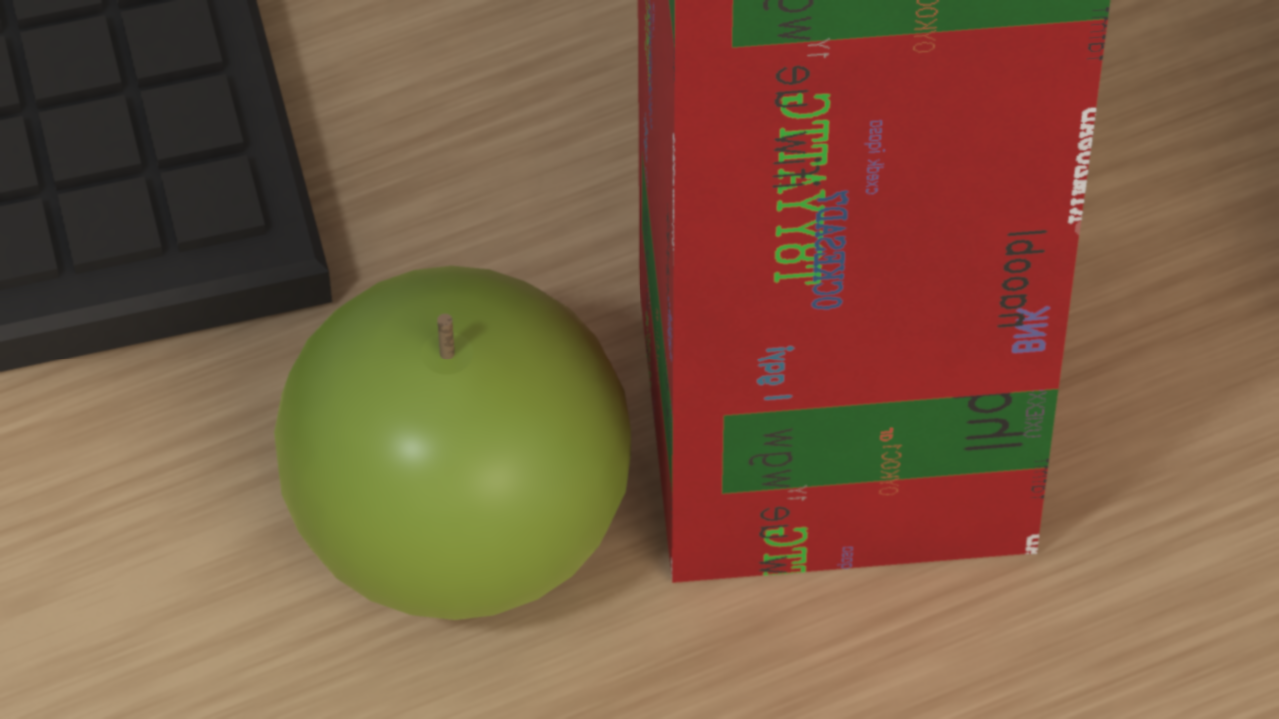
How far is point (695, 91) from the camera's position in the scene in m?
0.698

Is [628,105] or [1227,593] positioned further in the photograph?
[628,105]

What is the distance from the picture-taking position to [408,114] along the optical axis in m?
0.876

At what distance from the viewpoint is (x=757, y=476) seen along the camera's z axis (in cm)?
79.2

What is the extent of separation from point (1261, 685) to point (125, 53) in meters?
0.240

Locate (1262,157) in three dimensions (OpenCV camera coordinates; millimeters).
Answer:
(116, -38, 870)

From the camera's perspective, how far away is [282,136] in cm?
85.6

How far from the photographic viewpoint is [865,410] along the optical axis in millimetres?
777

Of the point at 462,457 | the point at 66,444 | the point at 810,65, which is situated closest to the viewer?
the point at 810,65

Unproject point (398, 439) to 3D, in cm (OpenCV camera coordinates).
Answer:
(-4.0, 1.3, 77.4)

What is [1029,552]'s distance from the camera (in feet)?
2.696

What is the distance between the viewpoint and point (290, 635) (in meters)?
0.815

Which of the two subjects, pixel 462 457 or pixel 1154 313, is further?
pixel 1154 313

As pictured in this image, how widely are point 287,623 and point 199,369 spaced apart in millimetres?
56

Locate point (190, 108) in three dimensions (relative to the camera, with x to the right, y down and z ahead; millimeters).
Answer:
(-82, -46, 856)

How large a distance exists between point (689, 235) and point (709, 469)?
2.77 inches

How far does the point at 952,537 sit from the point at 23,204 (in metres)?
0.179

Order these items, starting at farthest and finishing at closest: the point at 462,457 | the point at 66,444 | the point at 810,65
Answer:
1. the point at 66,444
2. the point at 462,457
3. the point at 810,65

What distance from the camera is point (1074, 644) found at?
0.813m

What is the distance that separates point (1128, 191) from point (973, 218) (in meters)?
0.139

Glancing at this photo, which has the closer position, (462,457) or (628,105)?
(462,457)

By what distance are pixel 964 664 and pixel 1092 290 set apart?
8.3 centimetres

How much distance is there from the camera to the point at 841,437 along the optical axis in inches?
30.86
